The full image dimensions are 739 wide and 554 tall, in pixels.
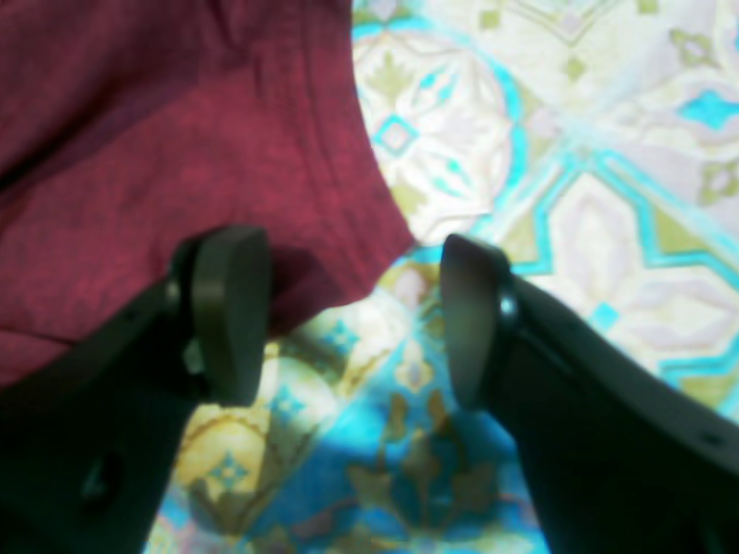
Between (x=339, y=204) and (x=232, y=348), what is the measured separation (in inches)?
3.01

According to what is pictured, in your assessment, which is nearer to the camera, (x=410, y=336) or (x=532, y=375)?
(x=532, y=375)

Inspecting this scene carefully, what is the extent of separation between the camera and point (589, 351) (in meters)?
0.070

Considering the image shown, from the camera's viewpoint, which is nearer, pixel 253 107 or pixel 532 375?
pixel 532 375

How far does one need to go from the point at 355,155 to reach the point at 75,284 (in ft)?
0.365

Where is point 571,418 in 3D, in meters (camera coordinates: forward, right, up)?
(0.068, 0.032, -0.023)

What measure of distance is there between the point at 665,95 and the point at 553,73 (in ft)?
0.121

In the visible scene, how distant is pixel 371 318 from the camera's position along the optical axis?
0.464 ft

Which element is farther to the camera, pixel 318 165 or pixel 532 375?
pixel 318 165

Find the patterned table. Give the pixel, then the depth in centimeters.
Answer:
(623, 192), 14.2 centimeters

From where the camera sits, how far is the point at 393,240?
14.4cm

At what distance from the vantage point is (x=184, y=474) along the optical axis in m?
0.138

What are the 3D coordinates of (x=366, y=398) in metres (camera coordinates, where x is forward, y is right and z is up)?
(0.139, -0.001, -0.040)

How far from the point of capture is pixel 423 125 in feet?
0.483

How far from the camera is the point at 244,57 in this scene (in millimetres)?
152

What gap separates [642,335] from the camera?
0.449ft

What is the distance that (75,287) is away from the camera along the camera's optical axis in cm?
14.7

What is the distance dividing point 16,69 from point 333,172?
0.119 metres
